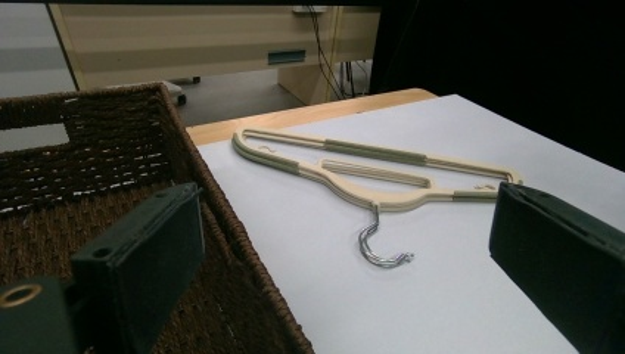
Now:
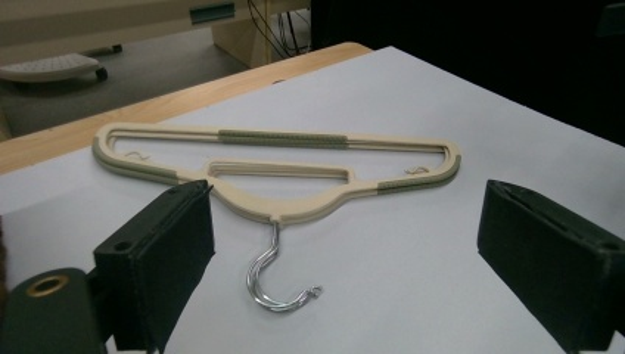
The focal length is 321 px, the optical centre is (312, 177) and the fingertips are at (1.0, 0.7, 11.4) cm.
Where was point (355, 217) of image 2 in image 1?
[436, 214]
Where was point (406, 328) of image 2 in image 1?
[480, 291]
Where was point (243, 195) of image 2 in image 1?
[350, 185]
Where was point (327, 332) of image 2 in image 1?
[420, 285]
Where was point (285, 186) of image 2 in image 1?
[379, 185]
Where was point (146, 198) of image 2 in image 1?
[276, 180]
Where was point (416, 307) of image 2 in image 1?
[488, 280]
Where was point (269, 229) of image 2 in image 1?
[369, 212]
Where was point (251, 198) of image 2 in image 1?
[356, 187]
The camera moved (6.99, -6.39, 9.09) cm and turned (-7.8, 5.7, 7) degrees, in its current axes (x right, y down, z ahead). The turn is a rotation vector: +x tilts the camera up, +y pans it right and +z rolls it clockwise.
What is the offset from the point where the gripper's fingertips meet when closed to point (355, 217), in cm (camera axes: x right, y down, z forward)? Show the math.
Match in image 1: (436, 214)
Lens distortion: small
Corrected for the turn = (436, 214) rotated by (7.8, -5.7, -7) degrees = (401, 157)
Shift in y = 157 - 217 = -60 px
Pixels from centre = 157 - 177 = -20 px
Depth = (focal length · move down - pixels from centre · move ahead) / shift = (321 · (-6.39) - (-20) · 9.09) / (-60) = (-2051.19 - (-181.8)) / (-60) = -1869.39 / (-60) = 31.2 cm
Right of the camera = (x - centre x) · depth / focal length = (355 - 312) · 31.2 / 321 = 4.2 cm
Down from the camera = (y - centre y) · depth / focal length = (217 - 177) · 31.2 / 321 = 3.9 cm
Offset = (right, down, depth) - fingertips = (4.2, 3.9, 31.2) - (1.0, 0.7, 11.4) = (3.2, 3.2, 19.8) cm
Between the fingers? no
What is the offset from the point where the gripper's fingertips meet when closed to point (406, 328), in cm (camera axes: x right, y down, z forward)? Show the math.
Match in image 1: (480, 291)
Lens distortion: small
Corrected for the turn = (480, 291) rotated by (7.8, -5.7, -7) degrees = (445, 222)
Shift in y = 222 - 328 = -106 px
Pixels from centre = 222 - 177 = 45 px
Depth = (focal length · move down - pixels from centre · move ahead) / shift = (321 · (-6.39) - 45 · 9.09) / (-106) = (-2051.19 - 409.05) / (-106) = -2460.24 / (-106) = 23.2 cm
Right of the camera = (x - centre x) · depth / focal length = (406 - 312) · 23.2 / 321 = 6.8 cm
Down from the camera = (y - centre y) · depth / focal length = (328 - 177) · 23.2 / 321 = 10.9 cm
Offset = (right, down, depth) - fingertips = (6.8, 10.9, 23.2) - (1.0, 0.7, 11.4) = (5.8, 10.2, 11.8) cm
Between the fingers? no
